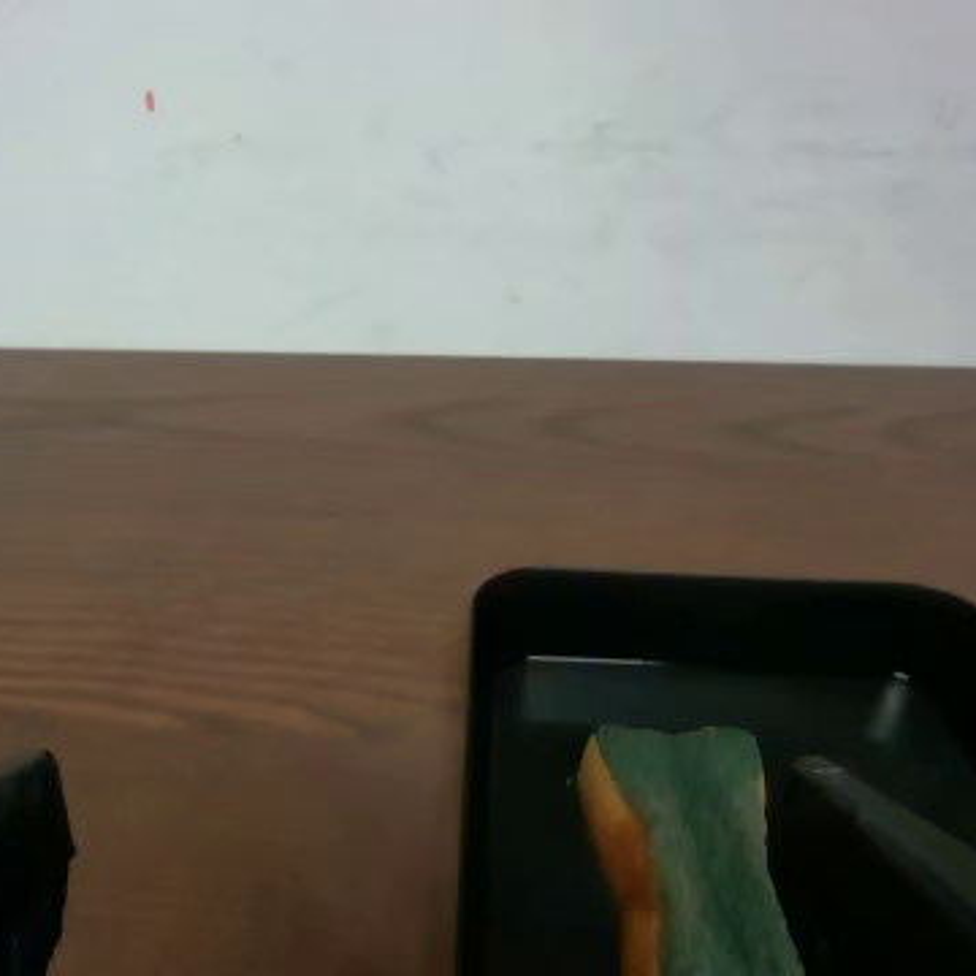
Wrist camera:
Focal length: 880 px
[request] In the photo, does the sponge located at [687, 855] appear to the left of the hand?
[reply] no
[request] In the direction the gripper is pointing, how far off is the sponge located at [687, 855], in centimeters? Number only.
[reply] 10.5
